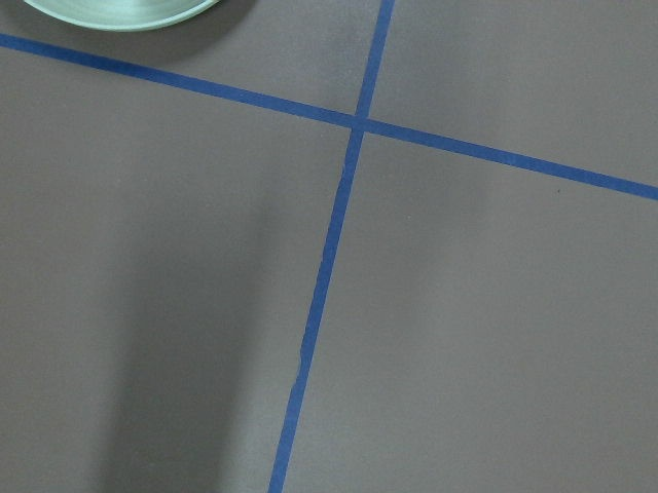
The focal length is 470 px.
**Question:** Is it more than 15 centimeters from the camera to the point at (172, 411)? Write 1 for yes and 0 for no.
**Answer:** 1

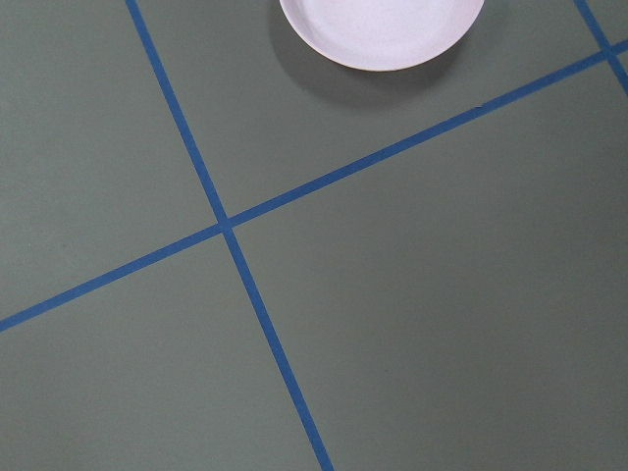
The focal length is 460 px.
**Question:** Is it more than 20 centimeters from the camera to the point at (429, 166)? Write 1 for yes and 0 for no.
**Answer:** 1

